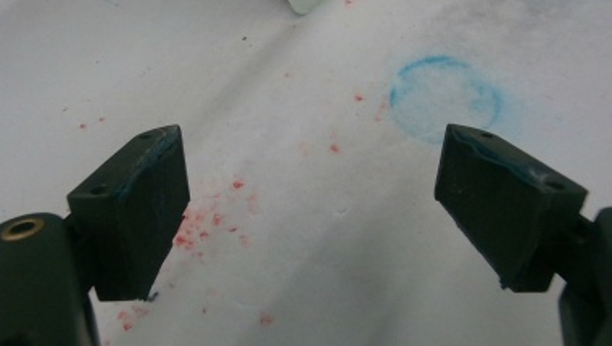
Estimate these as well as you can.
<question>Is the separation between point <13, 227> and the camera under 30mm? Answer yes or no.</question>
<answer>No.</answer>
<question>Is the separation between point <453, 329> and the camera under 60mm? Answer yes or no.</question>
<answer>No.</answer>
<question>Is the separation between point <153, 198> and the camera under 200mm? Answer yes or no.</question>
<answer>Yes.</answer>
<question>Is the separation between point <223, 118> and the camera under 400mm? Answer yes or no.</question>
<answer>Yes.</answer>
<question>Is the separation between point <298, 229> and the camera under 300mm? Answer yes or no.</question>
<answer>Yes.</answer>
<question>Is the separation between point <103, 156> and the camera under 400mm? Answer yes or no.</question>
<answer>Yes.</answer>
